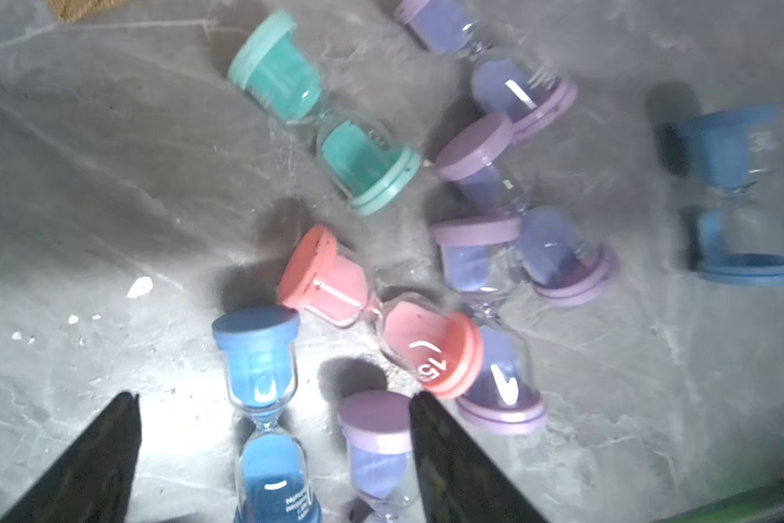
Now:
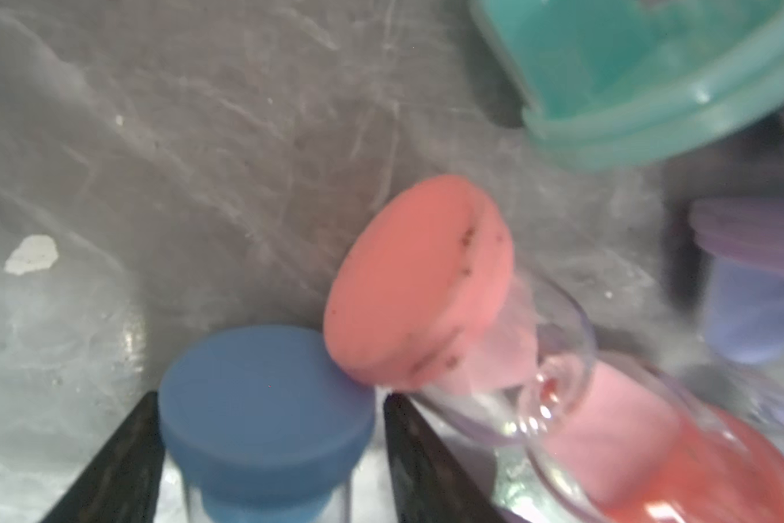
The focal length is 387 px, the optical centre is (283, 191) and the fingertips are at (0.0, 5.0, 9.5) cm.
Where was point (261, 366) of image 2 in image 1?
[253, 315]
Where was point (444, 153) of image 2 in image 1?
[323, 215]
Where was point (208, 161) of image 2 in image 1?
[219, 233]
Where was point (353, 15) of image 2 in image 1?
[274, 164]
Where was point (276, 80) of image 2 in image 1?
[245, 194]
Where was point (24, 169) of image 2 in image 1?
[137, 247]
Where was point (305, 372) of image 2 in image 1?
[270, 312]
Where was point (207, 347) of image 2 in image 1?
[227, 314]
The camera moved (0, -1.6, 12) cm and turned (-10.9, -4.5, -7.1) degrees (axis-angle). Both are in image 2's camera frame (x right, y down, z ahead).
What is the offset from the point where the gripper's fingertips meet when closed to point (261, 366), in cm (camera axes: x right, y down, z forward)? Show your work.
Same point in image 1: (253, 315)
Lens distortion: small
Corrected for the turn = (253, 315) rotated by (10.9, 4.5, 7.1) degrees = (274, 235)
Shift in y = 235 - 366 = -131 px
Pixels from centre = 235 - 191 = 44 px
Depth = (focal length * move down - pixels from centre * move ahead) / shift = (387 * (-1.6) - 44 * 12) / (-131) = (-619.2 - 528) / (-131) = -1147.2 / (-131) = 8.8 cm
Right of the camera ~ -0.5 cm
Down from the camera ~ 3.7 cm
From the fingertips = (right, down, depth) - fingertips = (-0.5, 3.7, 8.8) - (0.0, 5.0, 9.5) = (-0.5, -1.3, -0.7) cm
Would the fingertips close on that exact spot? maybe
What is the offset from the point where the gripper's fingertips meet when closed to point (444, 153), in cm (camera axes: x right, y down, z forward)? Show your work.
Same point in image 1: (323, 215)
Lens distortion: small
Corrected for the turn = (323, 215) rotated by (10.9, 4.5, 7.1) degrees = (356, 148)
Shift in x = 356 - 444 = -88 px
Pixels from centre = 356 - 283 = 73 px
Depth = (focal length * move right - pixels from centre * move ahead) / shift = (387 * 0 - 73 * 12) / (-88) = (0 - 876) / (-88) = -876 / (-88) = 10.0 cm
Right of the camera = (x - centre x) * depth / focal length = (444 - 283) * 10.0 / 387 = 4.2 cm
Down from the camera = (y - centre y) * depth / focal length = (153 - 191) * 10.0 / 387 = -1.0 cm
From the fingertips = (right, down, depth) - fingertips = (4.2, -1.0, 10.0) - (0.0, 5.0, 9.5) = (4.2, -6.0, 0.5) cm
Would the fingertips close on that exact spot? no
